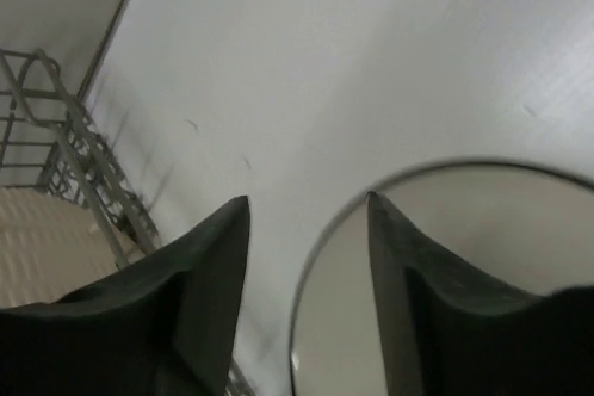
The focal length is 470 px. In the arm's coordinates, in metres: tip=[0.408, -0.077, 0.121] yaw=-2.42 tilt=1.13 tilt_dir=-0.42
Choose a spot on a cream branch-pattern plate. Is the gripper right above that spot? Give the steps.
Cream branch-pattern plate: at (514, 261)
Spot straight below the gripper: (444, 200)
Offset right in the picture ≈ 0.031 m
Offset up in the picture ≈ -0.026 m
Picture right, in the arm's axes = (cos(yaw), sin(yaw)) = (cos(-2.42), sin(-2.42)) = (-0.751, -0.661)
Picture up, in the arm's axes = (-sin(yaw), cos(yaw)) = (0.661, -0.751)
Move = offset right · picture right + offset up · picture up = 0.031 · (-0.751, -0.661) + (-0.026) · (0.661, -0.751) = (-0.040, -0.001) m
Goal = tip + move = (0.408, -0.077) + (-0.040, -0.001) = (0.368, -0.078) m
Distance to move = √((-0.040)² + (-0.001)²) = 0.040 m
Lined up (within 0.02 m)? 0.040 ≥ 0.02, so no
